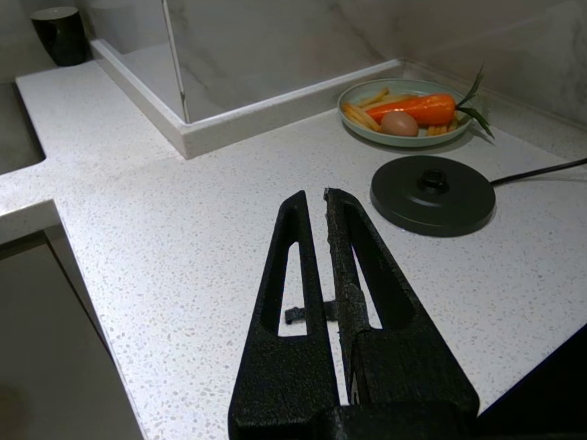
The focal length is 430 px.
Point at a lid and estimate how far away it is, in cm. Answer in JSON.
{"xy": [432, 192], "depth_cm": 49.3}
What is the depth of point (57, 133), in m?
0.678
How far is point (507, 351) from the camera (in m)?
0.354
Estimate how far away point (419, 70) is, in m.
0.720
